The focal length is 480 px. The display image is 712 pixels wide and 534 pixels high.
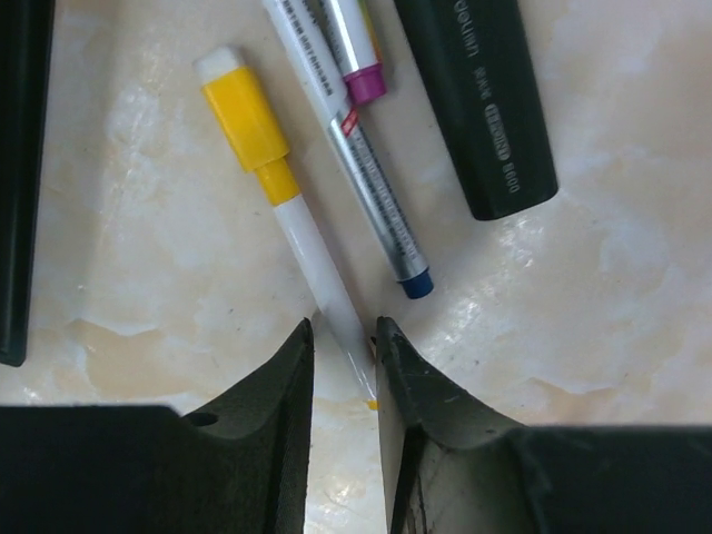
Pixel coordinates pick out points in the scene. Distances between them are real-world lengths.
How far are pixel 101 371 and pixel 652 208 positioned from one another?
18.0 cm

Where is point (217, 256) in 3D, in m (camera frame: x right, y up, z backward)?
(-0.042, 0.003, -0.145)

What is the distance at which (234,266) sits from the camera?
0.480 ft

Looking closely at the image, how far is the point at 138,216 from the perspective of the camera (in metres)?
0.142

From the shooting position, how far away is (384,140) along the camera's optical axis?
0.436 ft

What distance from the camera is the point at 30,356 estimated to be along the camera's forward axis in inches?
6.26

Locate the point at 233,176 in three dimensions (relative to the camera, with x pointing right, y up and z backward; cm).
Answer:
(-3.5, 2.6, -13.7)

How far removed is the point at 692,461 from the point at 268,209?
0.399ft

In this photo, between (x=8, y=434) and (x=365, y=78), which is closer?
(x=8, y=434)

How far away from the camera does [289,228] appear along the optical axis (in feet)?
0.451

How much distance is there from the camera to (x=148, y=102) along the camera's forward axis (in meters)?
0.131

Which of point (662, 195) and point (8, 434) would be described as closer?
point (8, 434)

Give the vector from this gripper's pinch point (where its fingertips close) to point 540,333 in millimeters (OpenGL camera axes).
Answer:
(61, -1, -3)

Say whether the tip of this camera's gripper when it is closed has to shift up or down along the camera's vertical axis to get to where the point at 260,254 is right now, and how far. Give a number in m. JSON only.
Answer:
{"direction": "up", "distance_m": 0.023}

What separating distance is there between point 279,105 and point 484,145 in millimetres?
55

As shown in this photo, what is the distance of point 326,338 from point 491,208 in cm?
6.5

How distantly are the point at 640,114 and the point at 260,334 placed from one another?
12.6 centimetres

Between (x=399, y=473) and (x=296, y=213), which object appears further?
(x=296, y=213)

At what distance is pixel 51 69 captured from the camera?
0.421 feet

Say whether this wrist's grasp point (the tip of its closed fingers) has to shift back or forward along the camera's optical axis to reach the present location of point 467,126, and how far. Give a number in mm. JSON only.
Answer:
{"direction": "back", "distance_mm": 30}

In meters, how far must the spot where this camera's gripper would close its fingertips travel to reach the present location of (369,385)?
0.023

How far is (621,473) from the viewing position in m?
0.032

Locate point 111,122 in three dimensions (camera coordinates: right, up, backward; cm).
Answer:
(-6.9, 4.0, -13.3)

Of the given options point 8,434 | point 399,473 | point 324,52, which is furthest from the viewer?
point 324,52

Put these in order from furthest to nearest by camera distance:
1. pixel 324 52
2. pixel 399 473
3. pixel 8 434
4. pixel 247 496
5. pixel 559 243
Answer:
pixel 559 243, pixel 324 52, pixel 399 473, pixel 247 496, pixel 8 434

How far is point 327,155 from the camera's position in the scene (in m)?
0.134
